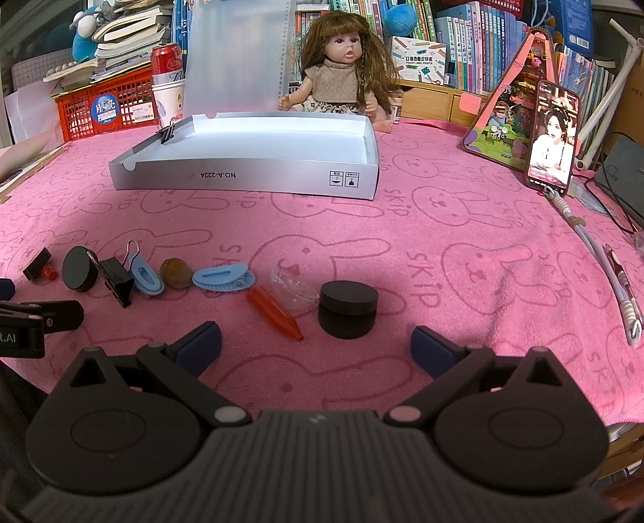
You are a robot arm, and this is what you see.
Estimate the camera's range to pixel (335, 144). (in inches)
About 15.7 in from the camera.
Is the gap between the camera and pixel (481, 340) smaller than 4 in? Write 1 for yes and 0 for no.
0
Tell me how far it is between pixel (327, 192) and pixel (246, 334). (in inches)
Looks like 6.4 in.
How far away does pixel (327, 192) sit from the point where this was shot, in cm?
That's 27.3 cm.
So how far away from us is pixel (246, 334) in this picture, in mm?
Its depth is about 157 mm.
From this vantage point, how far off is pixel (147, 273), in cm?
17.4 cm from the camera.
